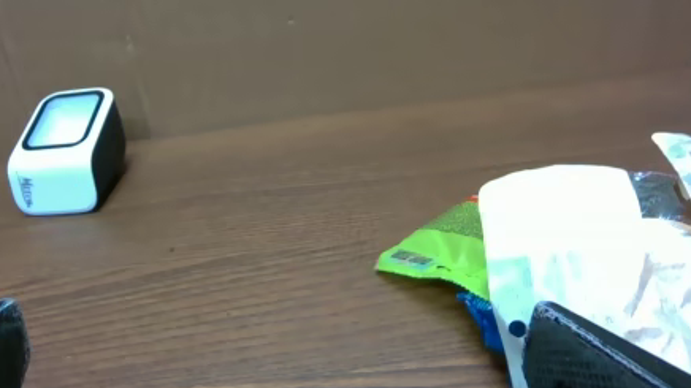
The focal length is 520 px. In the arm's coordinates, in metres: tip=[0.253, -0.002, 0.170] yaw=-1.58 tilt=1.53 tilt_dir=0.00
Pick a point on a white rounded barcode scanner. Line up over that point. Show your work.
White rounded barcode scanner: at (64, 167)
Spot straight below the gripper: below the picture
Gap right in the picture ~ -0.222 m
Gap up in the picture ~ 0.355 m
Picture right, in the arm's axes = (cos(yaw), sin(yaw)) = (cos(-1.58), sin(-1.58)) = (-0.009, -1.000)
Picture up, in the arm's axes = (-sin(yaw), cos(yaw)) = (1.000, -0.009)
Move = gap right * picture right + gap up * picture up = -0.222 * (-0.009, -1.000) + 0.355 * (1.000, -0.009) = (0.357, 0.219) m
Target = tip + move = (0.253, -0.002) + (0.357, 0.219) = (0.610, 0.217) m
Distance to move = sqrt(0.357**2 + 0.219**2) = 0.419 m
Lined up to begin with (within 0.02 m)? 0.419 >= 0.02, so no
